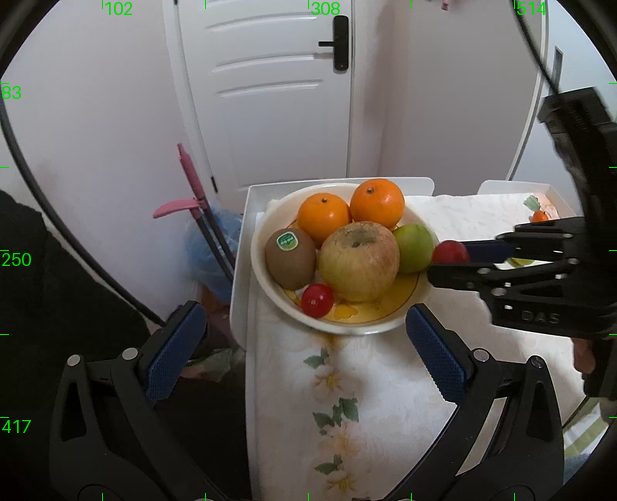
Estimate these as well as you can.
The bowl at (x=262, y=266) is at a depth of 22 centimetres.
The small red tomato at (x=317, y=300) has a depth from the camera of 19 centimetres.
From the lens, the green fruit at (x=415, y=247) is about 21 centimetres away.
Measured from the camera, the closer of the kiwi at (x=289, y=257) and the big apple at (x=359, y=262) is the big apple.
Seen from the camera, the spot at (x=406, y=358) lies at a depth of 18 centimetres.
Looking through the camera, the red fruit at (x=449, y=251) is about 15 centimetres away.
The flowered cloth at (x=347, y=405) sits 16 centimetres from the camera.
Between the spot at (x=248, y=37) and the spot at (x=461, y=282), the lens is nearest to the spot at (x=461, y=282).
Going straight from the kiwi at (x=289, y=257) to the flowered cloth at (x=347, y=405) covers 14 centimetres.
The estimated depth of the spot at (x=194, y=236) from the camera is 83 centimetres.
